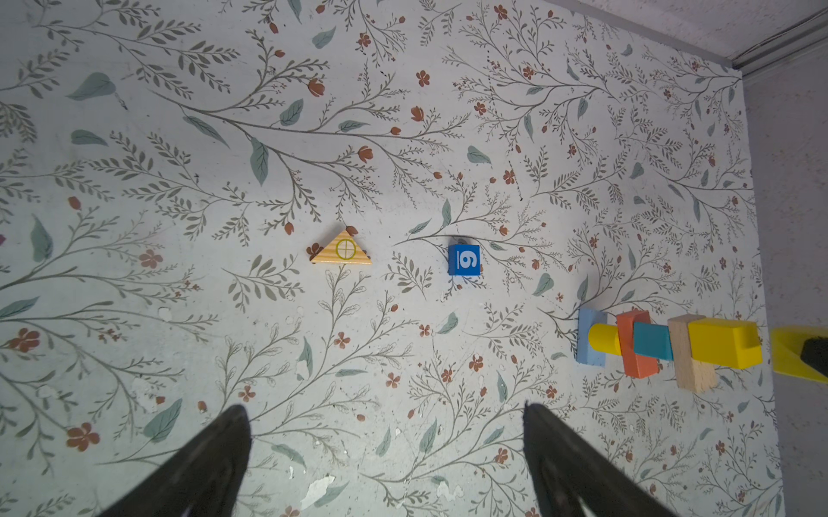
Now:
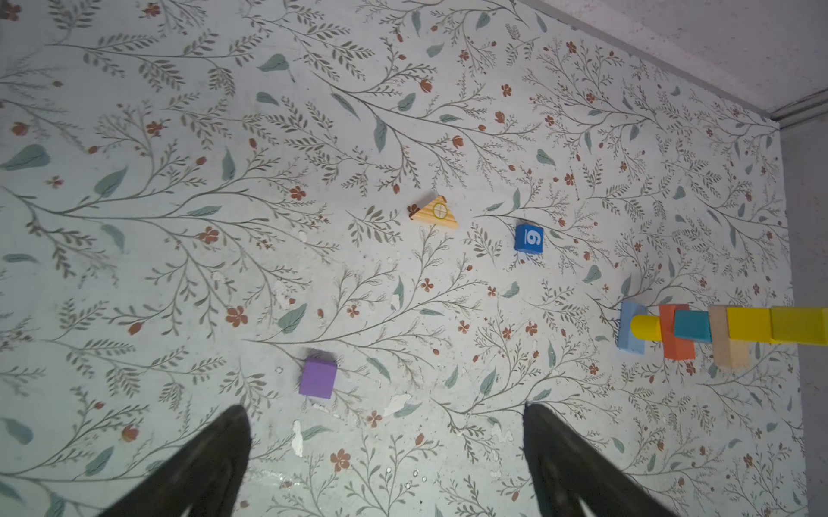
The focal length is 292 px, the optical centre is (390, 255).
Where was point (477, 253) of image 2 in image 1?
[403, 289]
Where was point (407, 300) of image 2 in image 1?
[317, 364]
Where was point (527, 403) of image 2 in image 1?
[477, 450]
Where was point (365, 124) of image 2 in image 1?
[237, 151]
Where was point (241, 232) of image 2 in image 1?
[73, 327]
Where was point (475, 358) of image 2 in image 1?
[410, 413]
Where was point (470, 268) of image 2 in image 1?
[395, 308]
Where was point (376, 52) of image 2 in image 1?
[242, 52]
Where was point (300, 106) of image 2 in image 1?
[139, 141]
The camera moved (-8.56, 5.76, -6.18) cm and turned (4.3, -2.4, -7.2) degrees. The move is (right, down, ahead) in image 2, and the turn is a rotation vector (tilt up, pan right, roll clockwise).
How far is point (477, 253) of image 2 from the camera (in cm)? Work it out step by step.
Match in image 1: (403, 289)
Lens distortion: small
With the camera's turn undone = (403, 289) rotated by (-4.3, 2.4, 7.2) degrees = (410, 314)
Parallax in x = 410 - 477 = -67 px
Pixels from centre = 410 - 390 = 20 px
Depth = (focal length · move right - pixels from centre · move ahead) / parallax = (292 · (-8.56) - 20 · (-6.18)) / (-67) = (-2499.52 - (-123.6)) / (-67) = -2375.92 / (-67) = 35.5 cm
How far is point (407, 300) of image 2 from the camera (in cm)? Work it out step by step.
Match in image 1: (317, 364)
Lens distortion: small
With the camera's turn undone = (317, 364) rotated by (-4.3, 2.4, 7.2) degrees = (313, 379)
Parallax in x = 313 - 407 = -94 px
Pixels from centre = 313 - 390 = -77 px
Depth = (focal length · move right - pixels from centre · move ahead) / parallax = (292 · (-8.56) - (-77) · (-6.18)) / (-94) = (-2499.52 - 475.86) / (-94) = -2975.38 / (-94) = 31.7 cm
